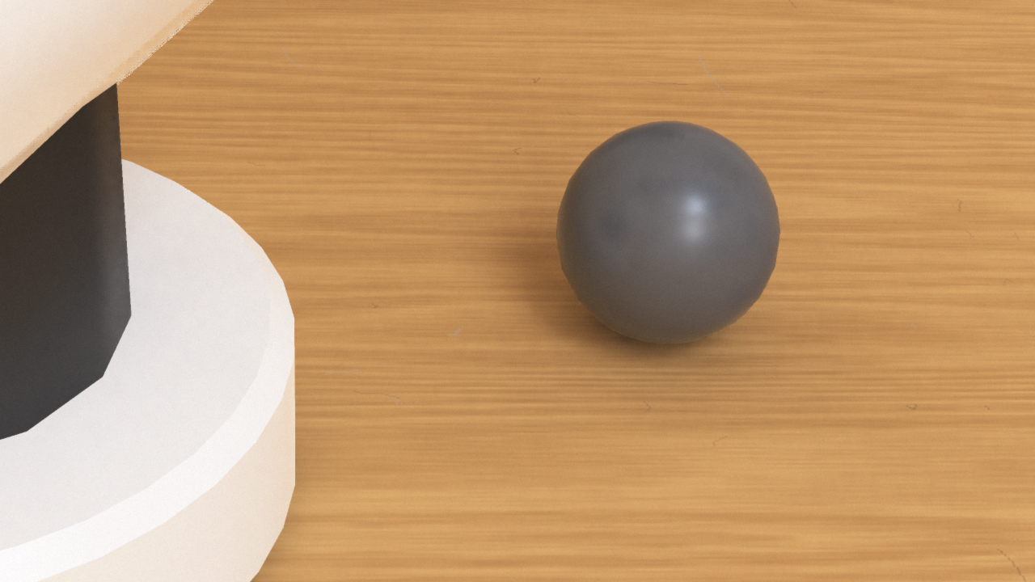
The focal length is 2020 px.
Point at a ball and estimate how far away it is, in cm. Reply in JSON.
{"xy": [668, 232], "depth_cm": 36.6}
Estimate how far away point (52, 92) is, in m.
0.265
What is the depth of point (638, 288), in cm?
37.0
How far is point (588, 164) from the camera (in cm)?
38.0
